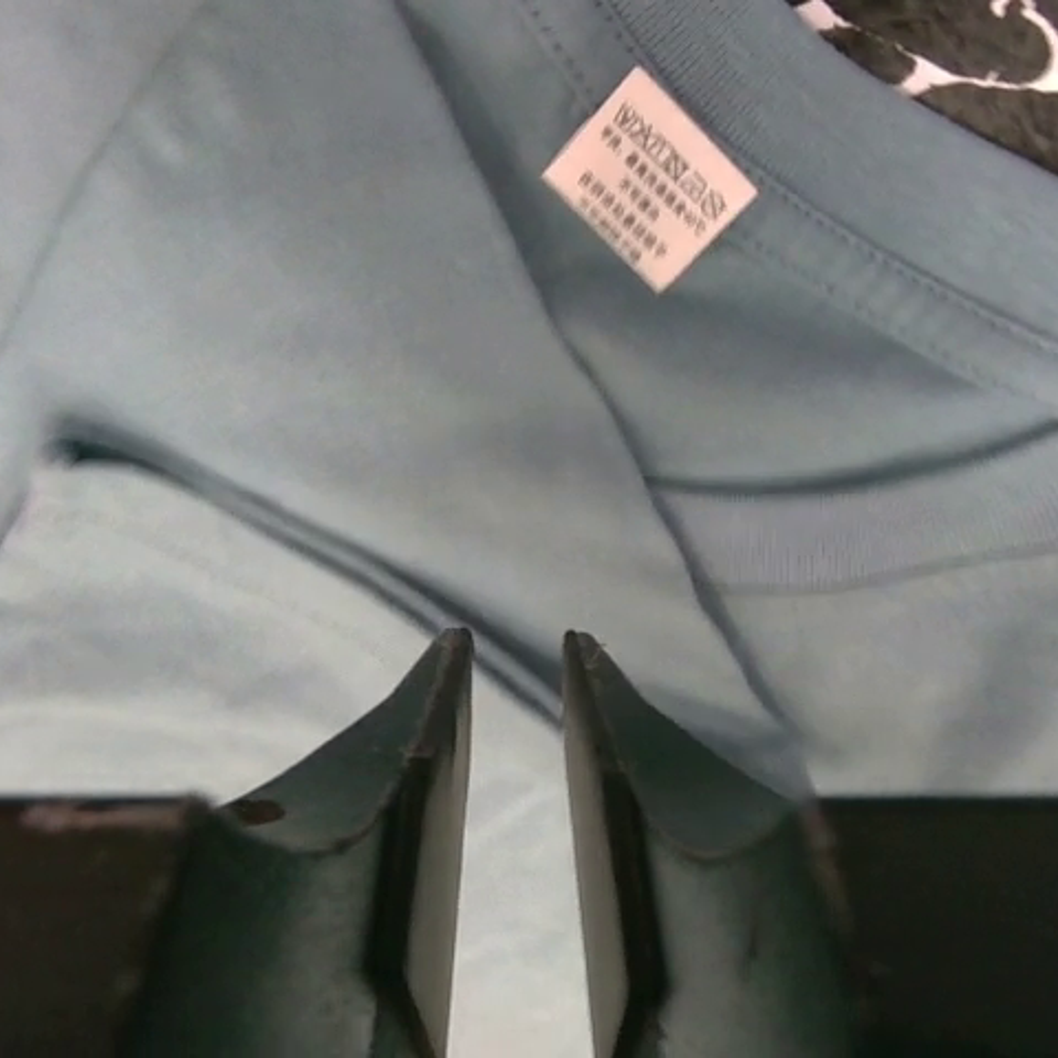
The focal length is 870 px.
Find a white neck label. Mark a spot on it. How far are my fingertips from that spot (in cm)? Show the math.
Where the fingertips would meet: pixel (514, 651), depth ~ 14.9 cm
White neck label: pixel (649, 181), depth ~ 12.3 cm
Forward = object depth - fingertip depth = 12.3 - 14.9 = -2.6 cm
Right of the fingertips ~ 2.0 cm
Down from the fingertips ~ -7.0 cm
Total distance = sqrt(forward**2 + right**2 + down**2) = sqrt((-2.6)**2 + 2.0**2 + (-7.0)**2) = 7.7 cm
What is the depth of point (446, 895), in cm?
9.2
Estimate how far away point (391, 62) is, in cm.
13.1
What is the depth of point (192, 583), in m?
0.194
